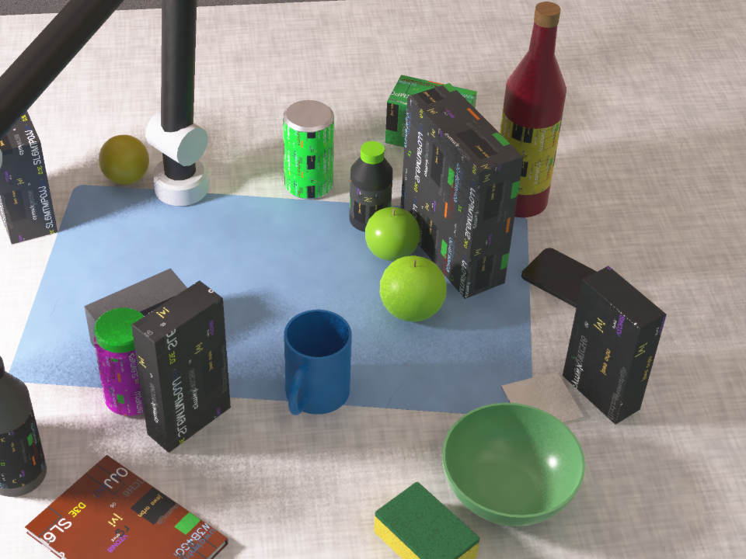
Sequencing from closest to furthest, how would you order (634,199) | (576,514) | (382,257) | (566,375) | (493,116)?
(576,514)
(566,375)
(382,257)
(634,199)
(493,116)

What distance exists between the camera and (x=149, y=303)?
150.5cm

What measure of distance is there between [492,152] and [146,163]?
49.6 centimetres

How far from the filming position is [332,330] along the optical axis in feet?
4.85

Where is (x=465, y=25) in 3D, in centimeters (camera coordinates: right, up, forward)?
(14.5, 40.2, 204.6)

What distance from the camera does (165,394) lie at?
1367 mm

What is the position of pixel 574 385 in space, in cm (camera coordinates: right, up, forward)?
(23.6, -12.4, 151.7)

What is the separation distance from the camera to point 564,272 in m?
1.64

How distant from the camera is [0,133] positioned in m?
1.28

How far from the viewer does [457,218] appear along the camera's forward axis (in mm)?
1558

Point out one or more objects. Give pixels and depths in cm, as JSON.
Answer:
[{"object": "box", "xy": [460, 188], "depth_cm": 152.4}, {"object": "mug", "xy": [317, 375], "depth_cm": 142.9}]

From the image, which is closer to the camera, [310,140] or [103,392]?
[103,392]

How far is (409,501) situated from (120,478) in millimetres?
313

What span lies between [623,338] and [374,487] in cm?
31.5

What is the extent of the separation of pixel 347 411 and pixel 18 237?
50.2cm

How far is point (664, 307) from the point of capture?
161.7 centimetres

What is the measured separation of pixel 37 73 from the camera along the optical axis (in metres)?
1.31

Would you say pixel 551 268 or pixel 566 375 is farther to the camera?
pixel 551 268
